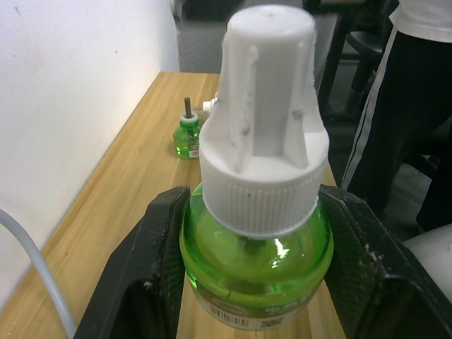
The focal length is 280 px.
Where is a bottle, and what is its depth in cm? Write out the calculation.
Position in the image: (256, 236)
Endpoints: (201, 170), (325, 164)
Span in the image = √((325 − 201)² + (170 − 164)²) = 124 px
Real span ≈ 2.7 cm
Depth = focal length × real span ÷ span in the image = 280 × 2.7 ÷ 124 = 6.1 cm
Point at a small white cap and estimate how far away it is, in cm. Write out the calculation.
Position in the image: (264, 141)
Endpoints: (206, 121), (321, 121)
Span in the image = 321 − 206 = 115 px
Real span ≈ 2.6 cm
Depth = focal length × real span ÷ span in the image = 280 × 2.6 ÷ 115 = 6.3 cm
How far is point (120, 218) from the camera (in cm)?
29.9
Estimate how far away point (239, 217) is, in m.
0.060
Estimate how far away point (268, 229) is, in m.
0.061
